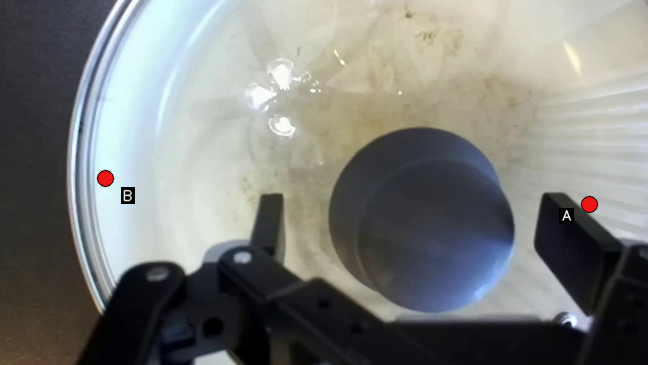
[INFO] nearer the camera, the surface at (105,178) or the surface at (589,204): the surface at (105,178)
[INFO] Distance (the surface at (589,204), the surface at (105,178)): 25.3 cm
